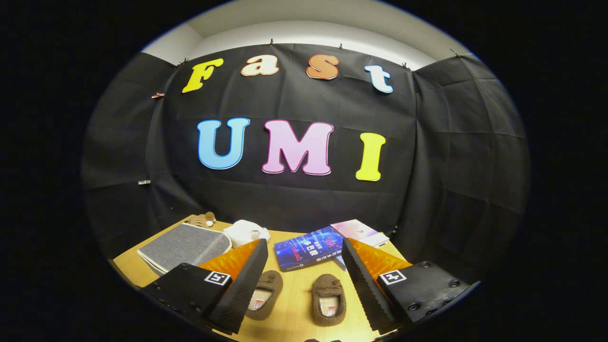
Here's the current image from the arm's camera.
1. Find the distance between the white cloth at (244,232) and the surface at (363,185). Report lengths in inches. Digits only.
27.0
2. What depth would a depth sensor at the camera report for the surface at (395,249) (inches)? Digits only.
21.9
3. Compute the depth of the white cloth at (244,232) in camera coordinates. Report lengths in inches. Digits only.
21.3
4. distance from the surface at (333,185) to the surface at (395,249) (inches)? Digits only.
20.1
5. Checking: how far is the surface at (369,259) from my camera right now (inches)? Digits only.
3.7
